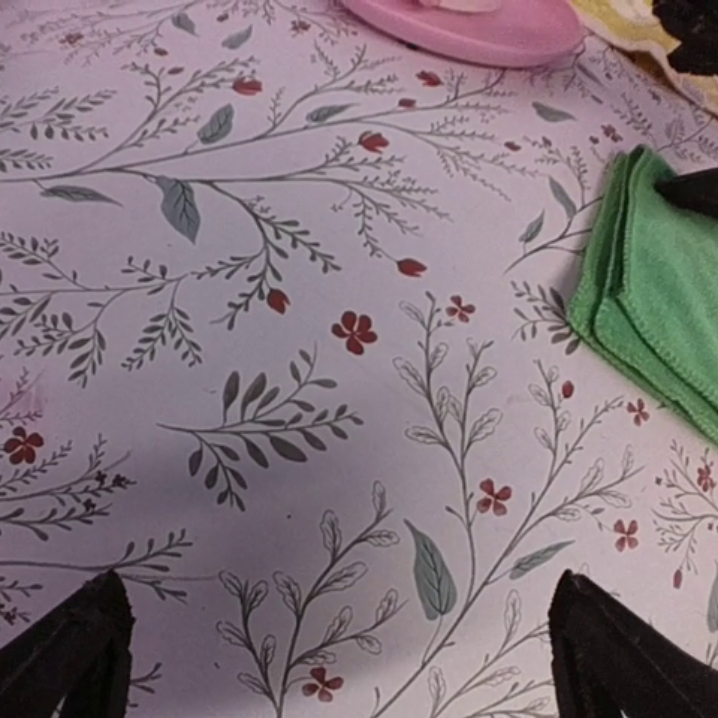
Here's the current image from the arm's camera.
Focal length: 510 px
how far is the hand from the pink saucer at <528, 33> at the finger tips
A: 208 mm
B: 382 mm
C: 113 mm
D: 702 mm
B

State the lateral offset of the green towel at <700, 314> with respect to the gripper tips.
A: right by 176 mm
B: left by 176 mm
A

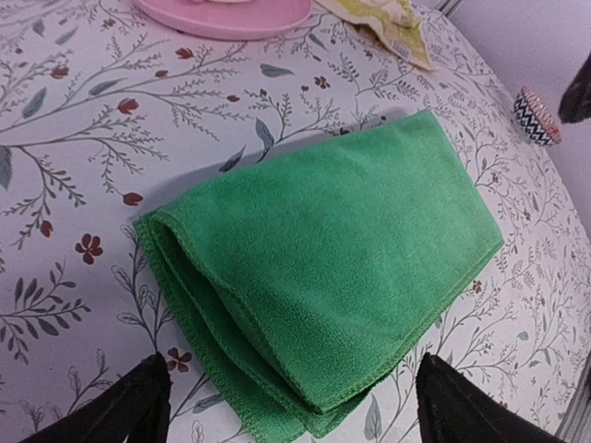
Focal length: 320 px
how far is the hand from the green towel at <305, 267> at the finger tips
A: 23 mm
B: 90 mm
C: 45 mm
B

State the lateral offset of the pale yellow printed towel at <392, 20> with respect to the gripper tips.
A: right by 139 mm
B: left by 139 mm
A

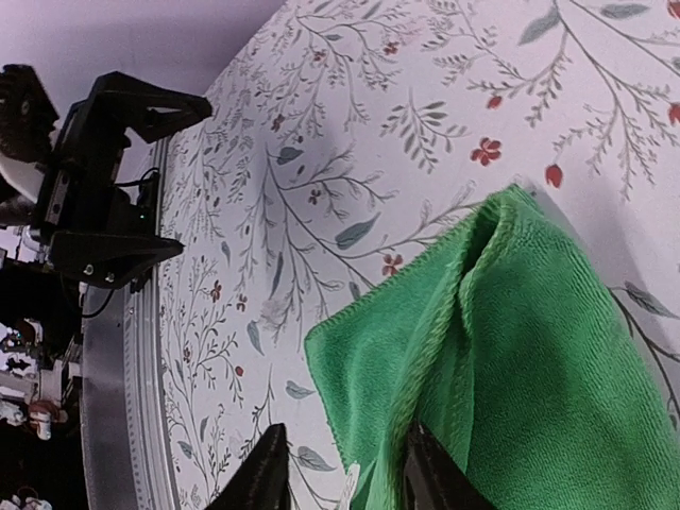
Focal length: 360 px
how far is the hand from the green towel at <494, 340> at the finger tips
A: 35 mm
B: 71 mm
C: 18 mm
B

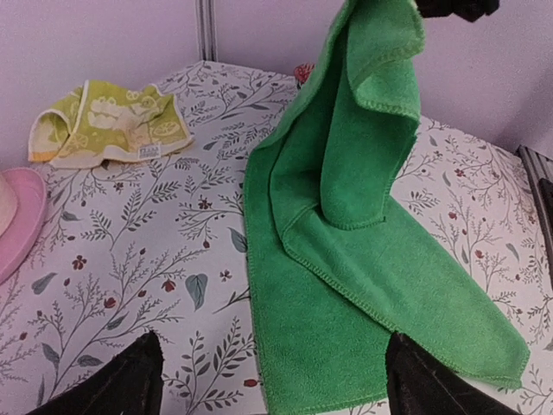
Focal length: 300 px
how far is the hand from the yellow towel at <104, 120> at the finger tips
A: 3175 mm
B: 1645 mm
C: 852 mm
D: 441 mm
D

